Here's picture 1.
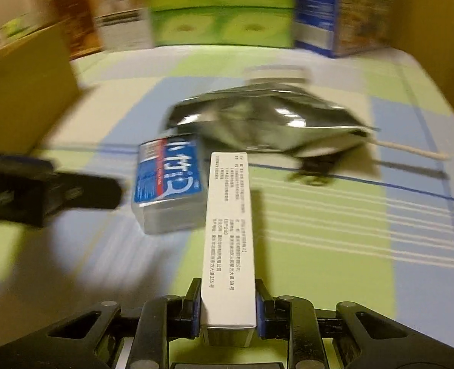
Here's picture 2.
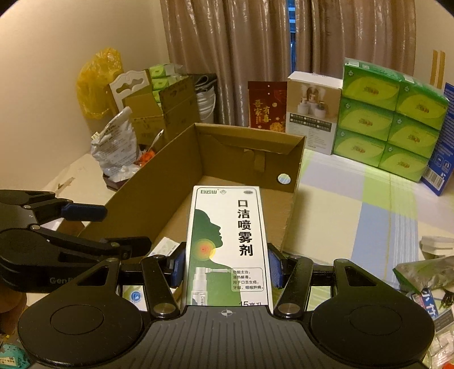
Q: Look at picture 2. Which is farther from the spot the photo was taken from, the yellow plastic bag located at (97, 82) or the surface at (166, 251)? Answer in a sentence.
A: Between the yellow plastic bag located at (97, 82) and the surface at (166, 251), the one lying at greater depth is the yellow plastic bag located at (97, 82).
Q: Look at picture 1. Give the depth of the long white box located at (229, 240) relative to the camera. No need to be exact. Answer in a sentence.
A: The long white box located at (229, 240) has a depth from the camera of 14 centimetres.
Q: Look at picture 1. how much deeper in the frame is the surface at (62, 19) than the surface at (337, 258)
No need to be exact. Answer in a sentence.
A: Behind the surface at (337, 258), at a greater camera distance, sits the surface at (62, 19), by 29 centimetres.
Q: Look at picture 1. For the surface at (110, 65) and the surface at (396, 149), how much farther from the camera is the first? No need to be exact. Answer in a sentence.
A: The surface at (110, 65) is more remote from the camera than the surface at (396, 149) by 22 centimetres.
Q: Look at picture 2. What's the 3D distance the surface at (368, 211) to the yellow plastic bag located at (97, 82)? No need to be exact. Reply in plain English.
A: Straight-line distance, the surface at (368, 211) to the yellow plastic bag located at (97, 82): 144 centimetres.
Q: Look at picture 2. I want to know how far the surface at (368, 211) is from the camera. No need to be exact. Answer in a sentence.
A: Relative to the camera, the surface at (368, 211) sits at a depth of 35 centimetres.
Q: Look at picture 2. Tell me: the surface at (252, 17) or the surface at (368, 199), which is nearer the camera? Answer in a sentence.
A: Between the surface at (252, 17) and the surface at (368, 199), the lens is nearest to the surface at (368, 199).
